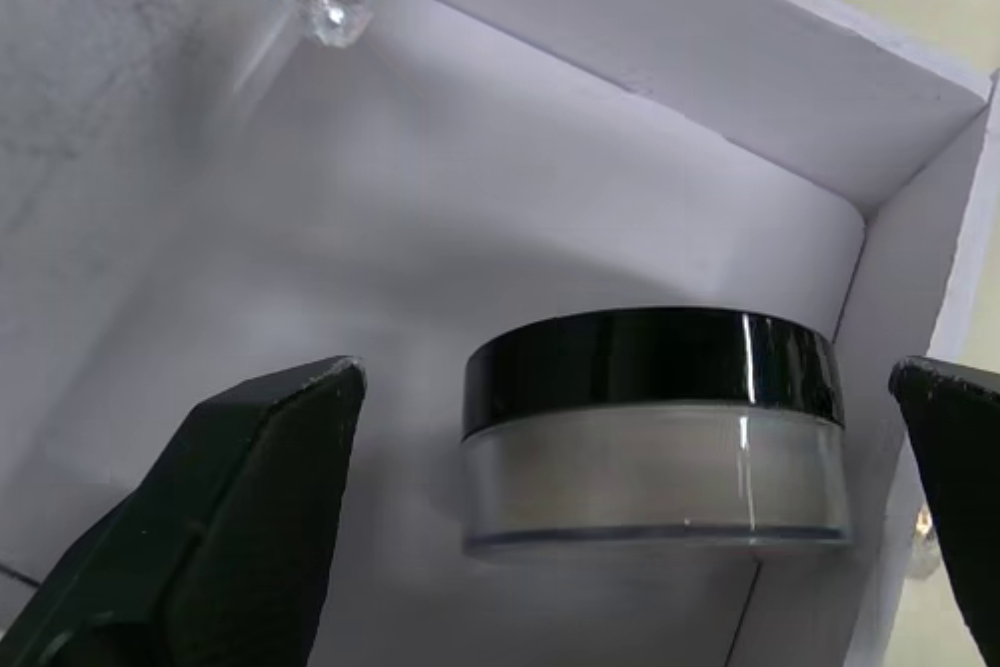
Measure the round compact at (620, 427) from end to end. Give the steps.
Real size ≈ 5.2 cm
Endpoints: (463, 430), (843, 425)
Size in the image = sqrt((843 - 463)^2 + (430 - 425)^2) = 380 px
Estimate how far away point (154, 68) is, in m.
0.085
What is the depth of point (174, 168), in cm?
9.4
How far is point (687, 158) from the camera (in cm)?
16.4
